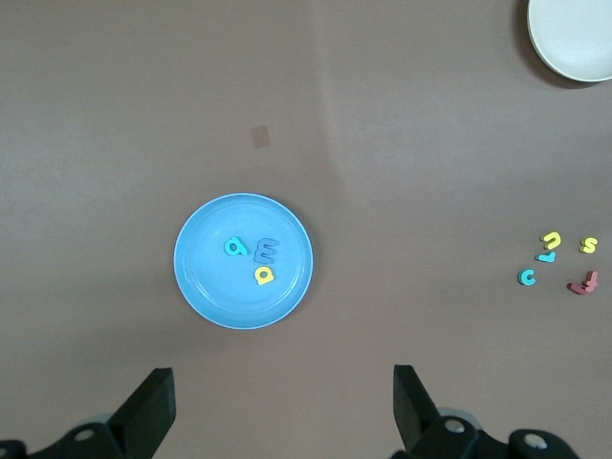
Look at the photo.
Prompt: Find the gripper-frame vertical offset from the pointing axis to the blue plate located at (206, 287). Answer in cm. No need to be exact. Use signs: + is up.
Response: -5

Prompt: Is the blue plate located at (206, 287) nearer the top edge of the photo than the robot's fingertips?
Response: yes

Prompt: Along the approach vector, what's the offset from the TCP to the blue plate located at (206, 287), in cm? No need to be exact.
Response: 38

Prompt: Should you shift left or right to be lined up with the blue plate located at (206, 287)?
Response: left

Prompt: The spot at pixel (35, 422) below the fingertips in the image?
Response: yes

